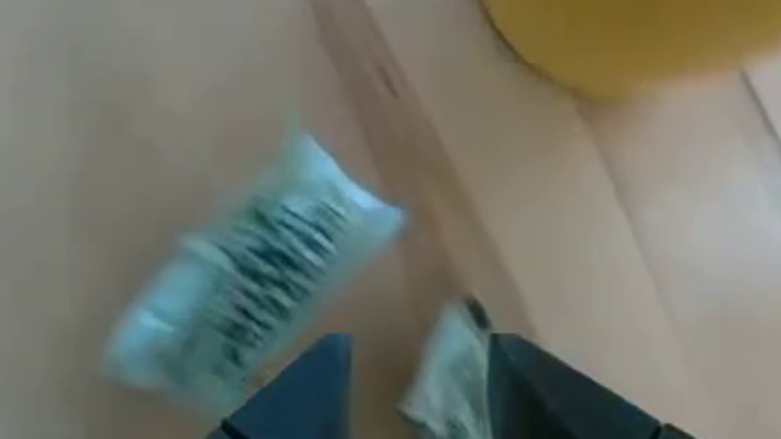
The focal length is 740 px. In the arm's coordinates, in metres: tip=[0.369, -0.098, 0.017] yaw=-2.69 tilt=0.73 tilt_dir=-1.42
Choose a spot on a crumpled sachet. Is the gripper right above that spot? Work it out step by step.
Crumpled sachet: pixel (453, 437)
Where the gripper would land: (382, 399)
Gap right in the picture ≈ 0.011 m
Gap up in the picture ≈ -0.007 m
Picture right, in the arm's axes = (cos(yaw), sin(yaw)) = (cos(-2.69), sin(-2.69)) = (-0.900, -0.436)
Picture up, in the arm's axes = (-sin(yaw), cos(yaw)) = (0.436, -0.900)
Move = gap right × picture right + gap up × picture up = 0.011 × (-0.900, -0.436) + (-0.007) × (0.436, -0.900) = (-0.013, 0.002) m
Target = tip + move = (0.369, -0.098) + (-0.013, 0.002) = (0.356, -0.096) m
Length of the move = √((-0.013)² + 0.002²) = 0.013 m
Lined up (within 0.02 m)? 0.013 < 0.02, so yes
